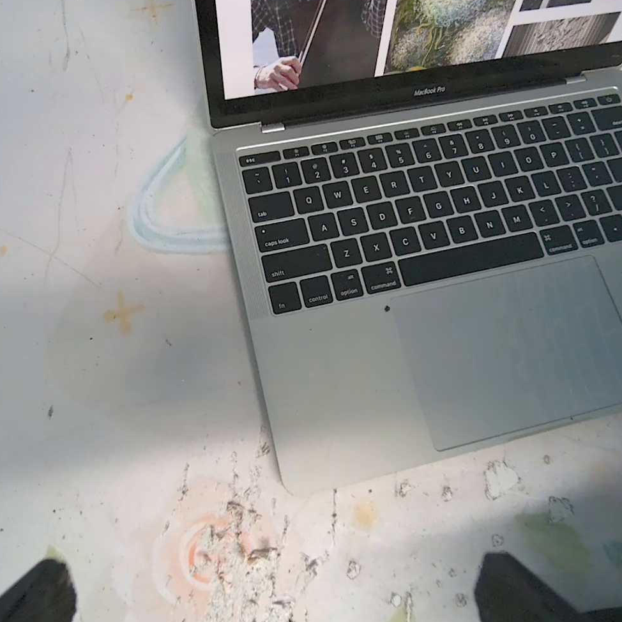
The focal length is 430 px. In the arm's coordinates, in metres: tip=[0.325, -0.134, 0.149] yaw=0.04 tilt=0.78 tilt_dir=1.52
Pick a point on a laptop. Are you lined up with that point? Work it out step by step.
Laptop: at (486, 283)
Where the gripper would land, going straight down: (254, 505)
Offset right in the picture ~ 0.141 m
Offset up in the picture ~ 0.117 m
Picture right, in the arm's axes = (cos(yaw), sin(yaw)) = (cos(0.04), sin(0.04)) = (0.999, 0.040)
Picture up, in the arm's axes = (-sin(yaw), cos(yaw)) = (-0.040, 0.999)
Move = offset right * picture right + offset up * picture up = 0.141 * (0.999, 0.040) + 0.117 * (-0.040, 0.999) = (0.136, 0.123) m
Target = tip + move = (0.325, -0.134) + (0.136, 0.123) = (0.461, -0.011) m
Distance to move = sqrt(0.136**2 + 0.123**2) = 0.183 m
Lined up (within 0.02 m)? 0.183 >= 0.02, so no
